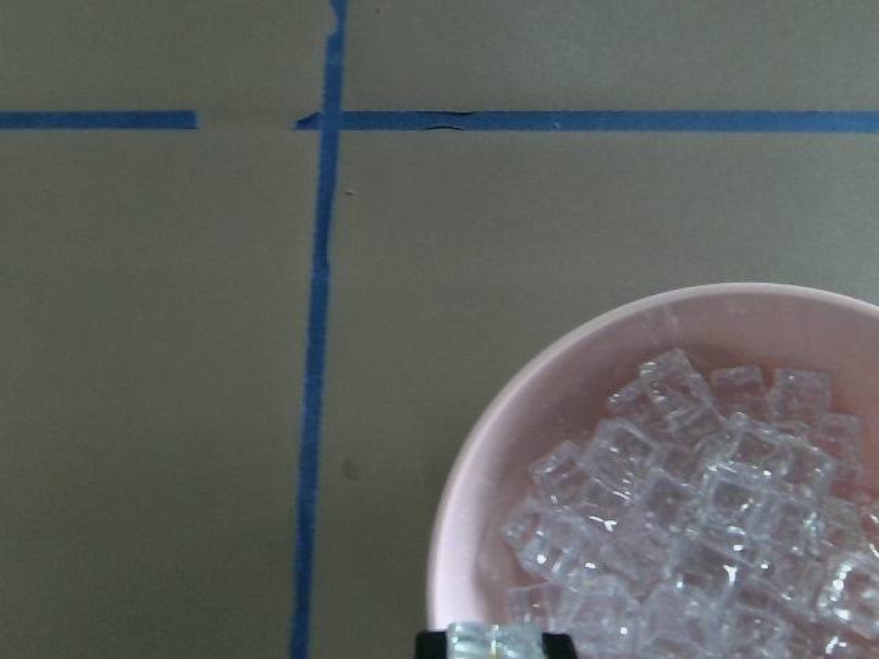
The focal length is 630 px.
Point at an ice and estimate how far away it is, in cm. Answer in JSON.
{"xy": [739, 390], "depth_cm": 25.5}
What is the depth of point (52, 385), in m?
0.334
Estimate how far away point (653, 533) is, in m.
0.242
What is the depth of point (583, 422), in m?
0.267
